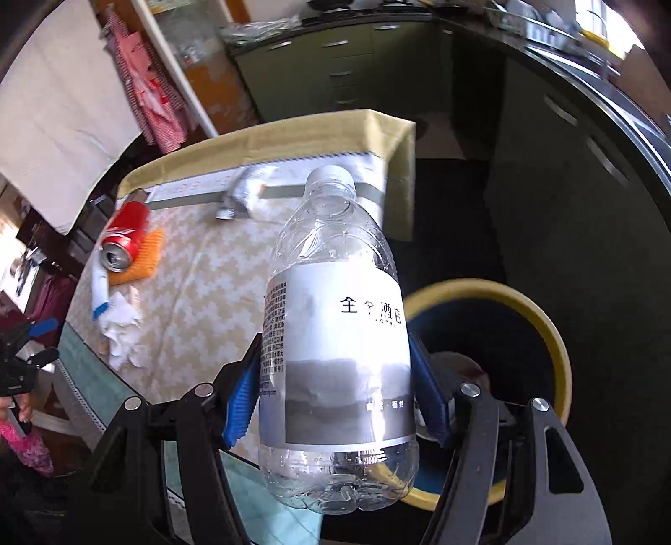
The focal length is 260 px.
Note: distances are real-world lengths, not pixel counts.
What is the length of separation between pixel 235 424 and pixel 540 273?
764 millimetres

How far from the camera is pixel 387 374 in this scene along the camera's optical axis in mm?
83

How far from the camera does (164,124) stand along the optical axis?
37.84 inches

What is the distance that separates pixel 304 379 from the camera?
0.080 metres

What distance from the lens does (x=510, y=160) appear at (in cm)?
63.9

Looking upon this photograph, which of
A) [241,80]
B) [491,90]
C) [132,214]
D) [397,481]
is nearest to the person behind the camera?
[397,481]

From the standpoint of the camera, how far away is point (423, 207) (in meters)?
1.074

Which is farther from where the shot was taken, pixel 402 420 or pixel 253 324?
pixel 253 324

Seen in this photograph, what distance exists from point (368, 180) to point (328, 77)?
60.74 inches

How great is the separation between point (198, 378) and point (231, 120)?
5.170 feet

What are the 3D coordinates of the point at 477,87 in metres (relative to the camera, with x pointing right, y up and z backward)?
(0.589, 0.774, -0.723)

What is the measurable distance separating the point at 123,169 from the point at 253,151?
2.004 meters

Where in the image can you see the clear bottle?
[336,336]

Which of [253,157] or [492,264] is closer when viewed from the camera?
[253,157]

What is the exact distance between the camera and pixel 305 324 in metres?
0.088

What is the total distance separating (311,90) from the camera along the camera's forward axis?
54.79 inches

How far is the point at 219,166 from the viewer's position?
0.378 metres

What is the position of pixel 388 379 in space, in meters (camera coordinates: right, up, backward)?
(0.019, -0.035, -0.082)
